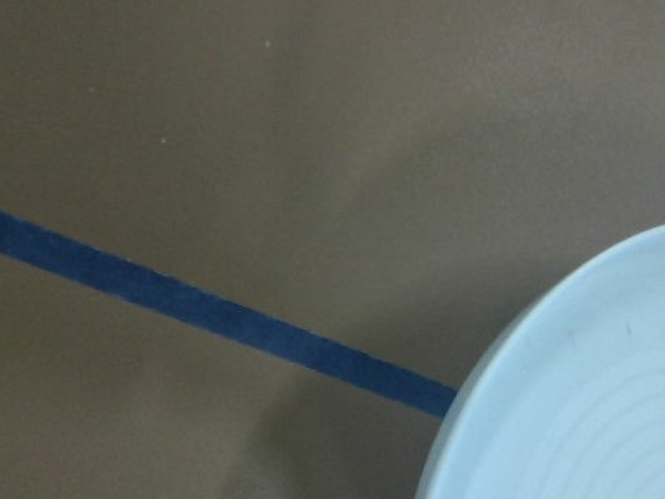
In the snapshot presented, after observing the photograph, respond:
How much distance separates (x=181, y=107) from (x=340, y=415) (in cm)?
9.4

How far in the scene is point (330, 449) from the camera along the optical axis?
18.7cm

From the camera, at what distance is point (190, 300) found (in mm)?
176

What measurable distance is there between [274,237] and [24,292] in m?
0.063

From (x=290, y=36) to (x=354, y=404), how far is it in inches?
4.09

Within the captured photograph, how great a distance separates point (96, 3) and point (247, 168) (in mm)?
54

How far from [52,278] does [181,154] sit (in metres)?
0.045

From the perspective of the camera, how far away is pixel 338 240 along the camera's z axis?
0.186 meters

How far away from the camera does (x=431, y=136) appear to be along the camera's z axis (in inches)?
7.61

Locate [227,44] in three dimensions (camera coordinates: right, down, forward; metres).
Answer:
(-0.027, -0.054, 0.177)

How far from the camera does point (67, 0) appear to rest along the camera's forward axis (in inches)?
6.55

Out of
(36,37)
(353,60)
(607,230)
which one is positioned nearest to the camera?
(36,37)

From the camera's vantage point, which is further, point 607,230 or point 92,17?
point 607,230

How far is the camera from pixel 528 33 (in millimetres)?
201

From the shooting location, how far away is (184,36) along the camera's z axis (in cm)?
17.4

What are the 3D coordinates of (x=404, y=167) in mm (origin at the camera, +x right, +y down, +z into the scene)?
(21, -24, 191)

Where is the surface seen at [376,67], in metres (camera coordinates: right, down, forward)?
(0.012, -0.051, 0.188)

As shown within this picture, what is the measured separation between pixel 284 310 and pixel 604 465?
0.101 metres

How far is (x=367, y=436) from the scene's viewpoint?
0.624 ft

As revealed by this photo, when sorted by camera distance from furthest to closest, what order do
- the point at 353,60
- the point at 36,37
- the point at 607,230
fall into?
the point at 607,230
the point at 353,60
the point at 36,37

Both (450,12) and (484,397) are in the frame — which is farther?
(450,12)

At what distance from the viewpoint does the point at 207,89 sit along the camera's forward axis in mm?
176

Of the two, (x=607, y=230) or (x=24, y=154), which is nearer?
(x=24, y=154)
